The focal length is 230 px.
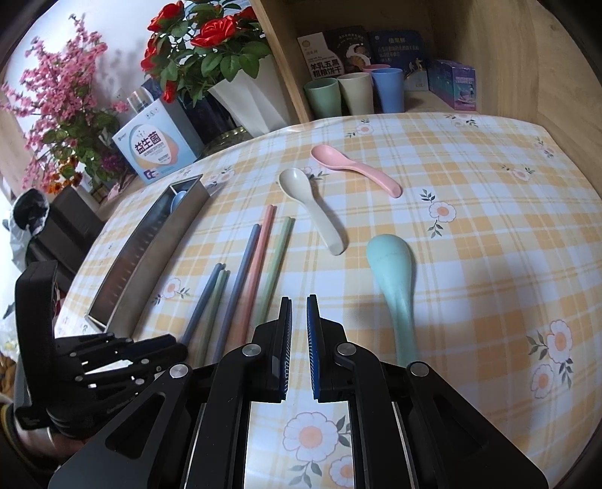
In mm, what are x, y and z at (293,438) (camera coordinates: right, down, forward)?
(-2, 131, 122)

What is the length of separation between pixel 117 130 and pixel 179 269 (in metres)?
1.066

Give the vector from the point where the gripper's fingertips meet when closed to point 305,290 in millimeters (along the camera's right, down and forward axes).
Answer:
(6, -2, 68)

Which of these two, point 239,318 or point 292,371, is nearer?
point 292,371

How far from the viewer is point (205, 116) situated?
0.608 m

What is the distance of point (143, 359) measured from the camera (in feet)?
0.473

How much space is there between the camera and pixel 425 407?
4.8 centimetres

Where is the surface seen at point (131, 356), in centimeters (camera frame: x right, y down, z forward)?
(-14.3, 9.3, 14.8)

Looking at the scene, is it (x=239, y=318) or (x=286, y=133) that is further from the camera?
(x=286, y=133)

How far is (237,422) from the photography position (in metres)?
0.048

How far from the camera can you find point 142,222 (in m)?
0.323

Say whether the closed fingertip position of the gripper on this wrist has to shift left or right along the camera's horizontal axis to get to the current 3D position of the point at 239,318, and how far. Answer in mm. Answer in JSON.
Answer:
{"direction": "left", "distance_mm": 53}

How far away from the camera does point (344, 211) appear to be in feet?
0.793

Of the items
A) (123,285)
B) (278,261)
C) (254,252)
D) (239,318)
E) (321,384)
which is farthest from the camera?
(123,285)

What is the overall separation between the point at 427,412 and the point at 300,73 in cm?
54.1

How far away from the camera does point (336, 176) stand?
0.287 m

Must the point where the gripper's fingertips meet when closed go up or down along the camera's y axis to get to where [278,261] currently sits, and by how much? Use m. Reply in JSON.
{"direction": "up", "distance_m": 0.026}

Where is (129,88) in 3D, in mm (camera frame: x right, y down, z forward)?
(-722, -700, 619)

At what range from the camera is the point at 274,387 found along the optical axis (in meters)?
0.066

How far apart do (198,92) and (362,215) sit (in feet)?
1.342

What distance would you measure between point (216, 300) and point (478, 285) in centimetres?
23.9

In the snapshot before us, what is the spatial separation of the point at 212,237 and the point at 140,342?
16.4 centimetres

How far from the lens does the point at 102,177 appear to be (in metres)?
0.783

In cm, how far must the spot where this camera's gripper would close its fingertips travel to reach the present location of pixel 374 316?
6.8

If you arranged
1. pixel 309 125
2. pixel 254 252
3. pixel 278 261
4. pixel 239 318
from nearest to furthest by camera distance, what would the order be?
pixel 239 318, pixel 278 261, pixel 254 252, pixel 309 125

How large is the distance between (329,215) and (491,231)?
17.3 cm
